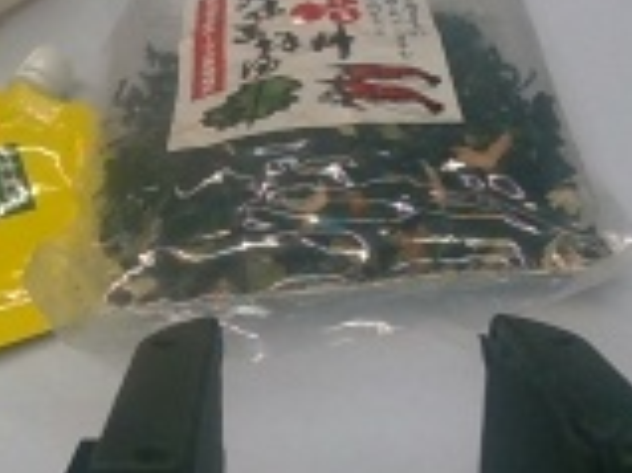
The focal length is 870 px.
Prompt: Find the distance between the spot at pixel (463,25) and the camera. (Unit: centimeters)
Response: 33.9 cm

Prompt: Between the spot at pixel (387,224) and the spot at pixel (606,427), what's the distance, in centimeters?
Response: 19.5 cm

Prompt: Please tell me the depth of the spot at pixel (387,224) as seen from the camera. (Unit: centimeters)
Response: 26.7 cm

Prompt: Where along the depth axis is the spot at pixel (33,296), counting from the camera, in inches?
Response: 11.2 in

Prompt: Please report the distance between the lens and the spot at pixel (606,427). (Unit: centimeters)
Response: 7.4 cm

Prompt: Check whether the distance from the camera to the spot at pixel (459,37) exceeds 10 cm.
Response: yes

